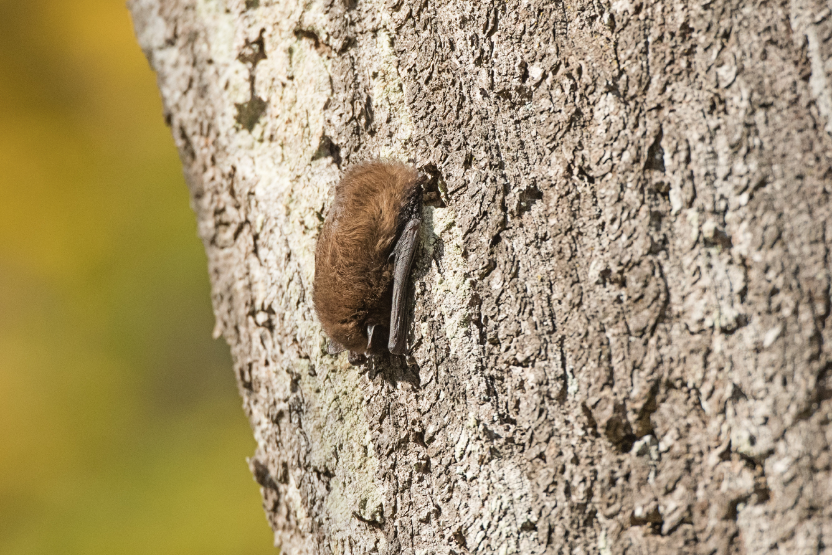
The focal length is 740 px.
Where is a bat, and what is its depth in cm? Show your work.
Position in the image: (368, 260)
Edge pixels: (353, 363), (383, 160)
Apparent span = √((383 − 353)² + (363 − 160)²) = 205 px
True span ≈ 4.6 cm
Distance = focal length × true span ÷ apparent span = 740 × 4.6 ÷ 205 = 16.6 cm
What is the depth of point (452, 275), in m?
0.154
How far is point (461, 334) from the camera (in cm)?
15.2
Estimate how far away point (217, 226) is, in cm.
21.0
